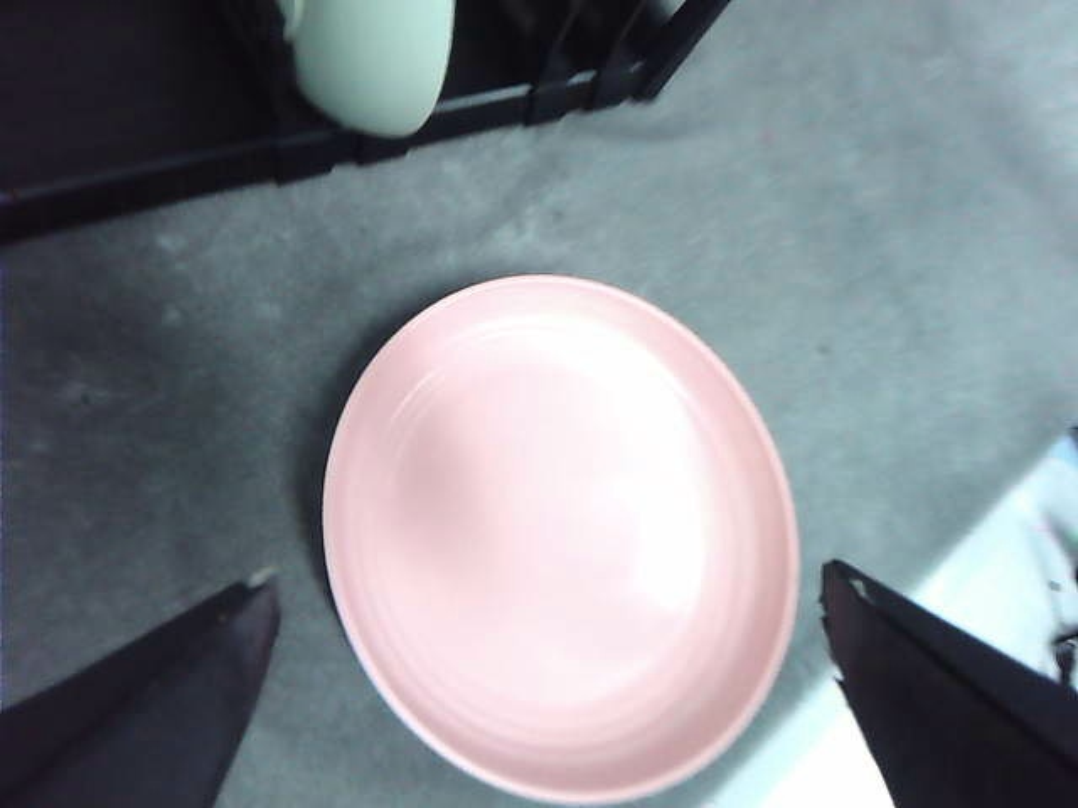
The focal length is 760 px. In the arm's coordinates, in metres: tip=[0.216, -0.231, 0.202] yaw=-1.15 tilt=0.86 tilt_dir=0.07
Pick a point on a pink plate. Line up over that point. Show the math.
Pink plate: at (560, 512)
Spot straight below the gripper: (382, 681)
Error right in the image ≈ 0.070 m
Error up in the image ≈ 0.069 m
Image right, in the arm's axes = (cos(yaw), sin(yaw)) = (cos(-1.15), sin(-1.15)) = (0.408, -0.913)
Image up, in the arm's axes = (-sin(yaw), cos(yaw)) = (0.913, 0.408)
Move = error right × image right + error up × image up = 0.070 × (0.408, -0.913) + 0.069 × (0.913, 0.408) = (0.092, -0.036) m
Target = tip + move = (0.216, -0.231) + (0.092, -0.036) = (0.308, -0.267) m
Length of the move = √(0.092² + (-0.036)²) = 0.099 m
Lined up to begin with (within 0.02 m)? 0.099 ≥ 0.02, so no
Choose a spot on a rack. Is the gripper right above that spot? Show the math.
Rack: at (147, 101)
Spot straight below the gripper: (382, 681)
Error right in the image ≈ -0.113 m
Error up in the image ≈ 0.215 m
Image right, in the arm's axes = (cos(yaw), sin(yaw)) = (cos(-1.15), sin(-1.15)) = (0.408, -0.913)
Image up, in the arm's axes = (-sin(yaw), cos(yaw)) = (0.913, 0.408)
Move = error right × image right + error up × image up = -0.113 × (0.408, -0.913) + 0.215 × (0.913, 0.408) = (0.150, 0.191) m
Target = tip + move = (0.216, -0.231) + (0.150, 0.191) = (0.366, -0.040) m
Length of the move = √(0.150² + 0.191²) = 0.243 m
Lined up (within 0.02 m)? 0.243 ≥ 0.02, so no
